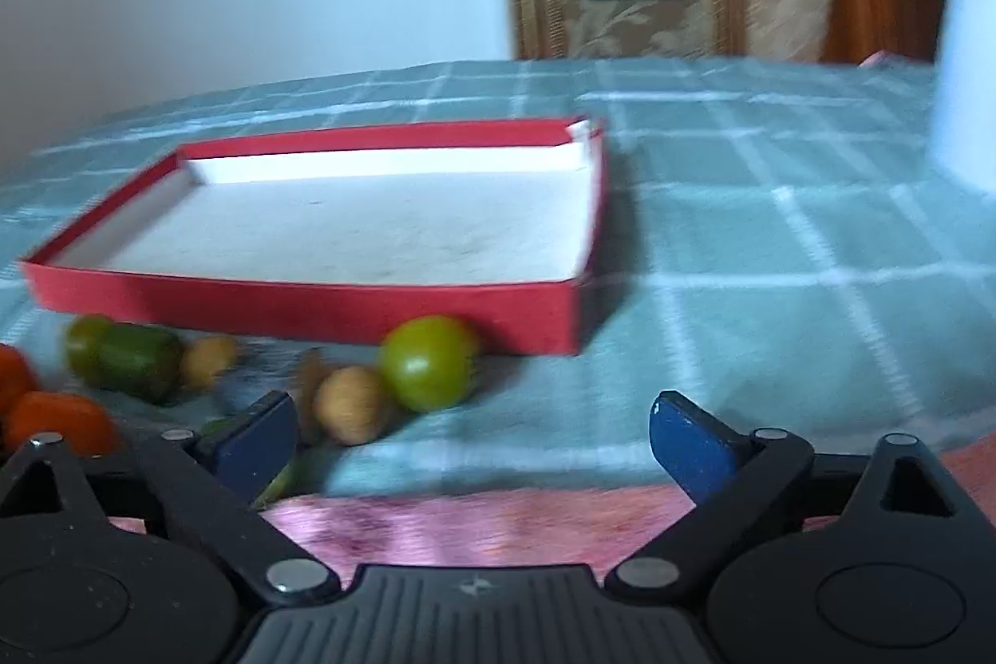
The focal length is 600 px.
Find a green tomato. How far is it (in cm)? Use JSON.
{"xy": [428, 357], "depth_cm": 20.0}
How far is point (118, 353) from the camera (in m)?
0.213
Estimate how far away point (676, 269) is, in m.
0.279
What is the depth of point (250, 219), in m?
0.369
